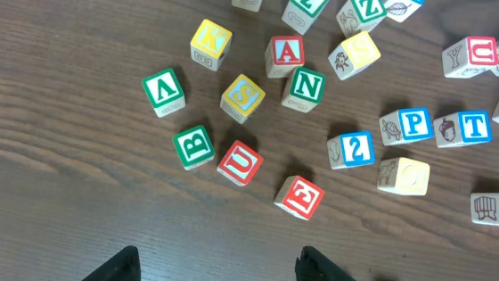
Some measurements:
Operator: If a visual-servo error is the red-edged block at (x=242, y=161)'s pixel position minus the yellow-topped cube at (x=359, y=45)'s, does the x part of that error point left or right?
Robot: left
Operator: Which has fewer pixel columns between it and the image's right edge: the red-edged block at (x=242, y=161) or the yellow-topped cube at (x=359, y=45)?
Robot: the yellow-topped cube
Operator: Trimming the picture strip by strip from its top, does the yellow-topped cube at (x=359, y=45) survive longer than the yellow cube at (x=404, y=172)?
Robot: no
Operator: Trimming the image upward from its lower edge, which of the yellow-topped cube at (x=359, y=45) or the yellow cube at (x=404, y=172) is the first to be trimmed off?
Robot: the yellow cube
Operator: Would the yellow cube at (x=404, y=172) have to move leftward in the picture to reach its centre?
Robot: yes
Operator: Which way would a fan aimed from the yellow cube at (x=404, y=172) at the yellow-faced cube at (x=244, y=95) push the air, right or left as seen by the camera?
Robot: left
